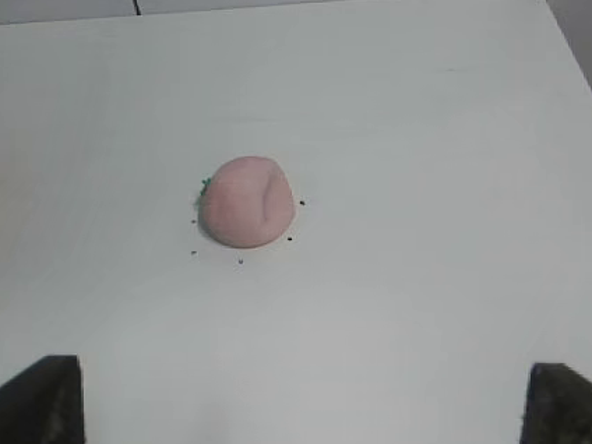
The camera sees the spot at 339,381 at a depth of 40.1 cm.
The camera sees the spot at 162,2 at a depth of 69.1 cm.
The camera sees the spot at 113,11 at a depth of 69.9 cm.
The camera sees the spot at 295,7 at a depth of 69.7 cm.
